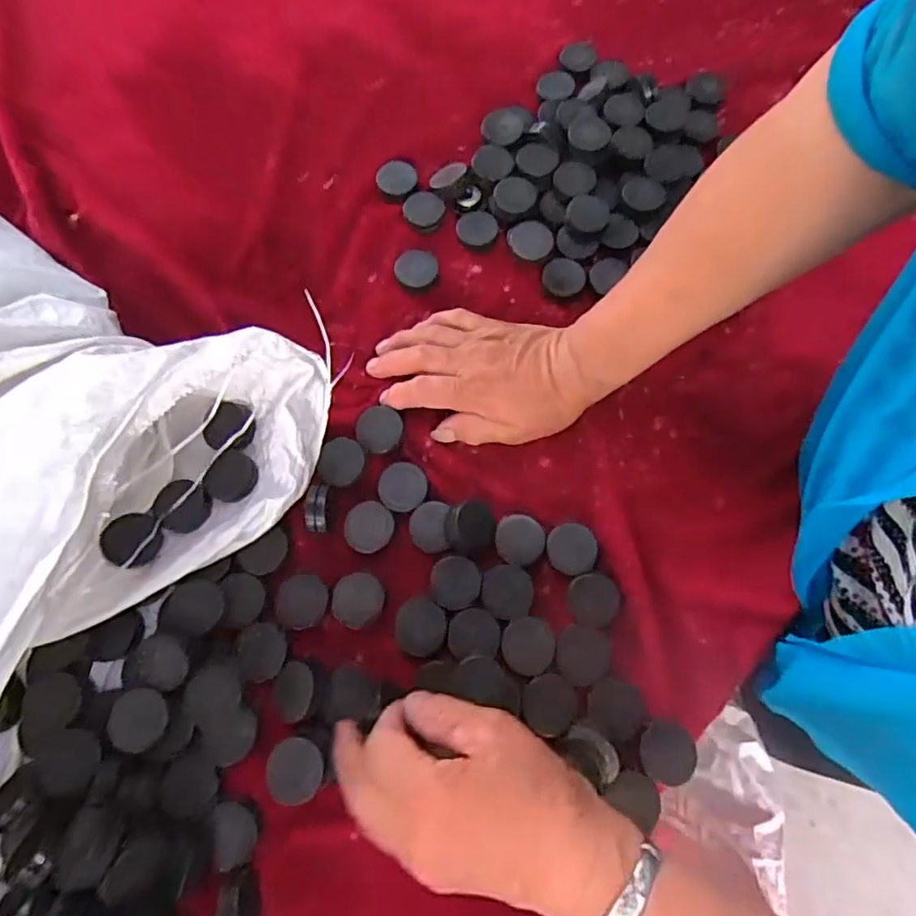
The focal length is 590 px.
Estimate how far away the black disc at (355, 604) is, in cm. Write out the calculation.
Edges: (358, 572), (358, 630)
True span ≈ 3.7 cm
Span in pixels = 630 − 572 = 58 px
Distance = focal length × true span / span in pixels = 590 × 3.7 / 58 = 37.6 cm
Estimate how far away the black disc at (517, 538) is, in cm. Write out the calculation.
Edges: (520, 514), (520, 568)
True span ≈ 3.7 cm
Span in pixels = 568 − 514 = 54 px
Distance = focal length × true span / span in pixels = 590 × 3.7 / 54 = 40.4 cm
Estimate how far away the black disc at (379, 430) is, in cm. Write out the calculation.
Edges: (379, 405), (379, 455)
True span ≈ 3.5 cm
Span in pixels = 455 − 405 = 50 px
Distance = focal length × true span / span in pixels = 590 × 3.5 / 50 = 41.3 cm
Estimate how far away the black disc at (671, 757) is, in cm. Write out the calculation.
Edges: (666, 720), (666, 787)
True span ≈ 4.0 cm
Span in pixels = 787 − 720 = 67 px
Distance = focal length × true span / span in pixels = 590 × 4.0 / 67 = 35.2 cm
